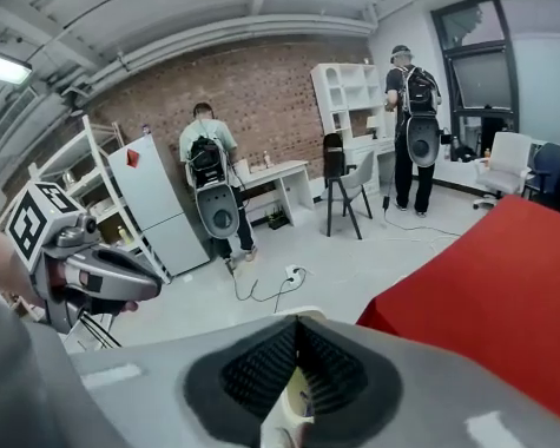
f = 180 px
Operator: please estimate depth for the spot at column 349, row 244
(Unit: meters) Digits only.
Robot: 1.599
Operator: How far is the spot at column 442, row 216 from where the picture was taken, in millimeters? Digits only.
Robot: 1483
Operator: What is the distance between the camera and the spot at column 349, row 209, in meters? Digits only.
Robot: 1.520
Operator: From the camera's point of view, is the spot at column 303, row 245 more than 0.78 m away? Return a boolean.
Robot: True
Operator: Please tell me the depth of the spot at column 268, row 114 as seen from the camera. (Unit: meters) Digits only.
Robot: 2.196
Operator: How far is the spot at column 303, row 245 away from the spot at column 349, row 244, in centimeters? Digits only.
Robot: 46.9
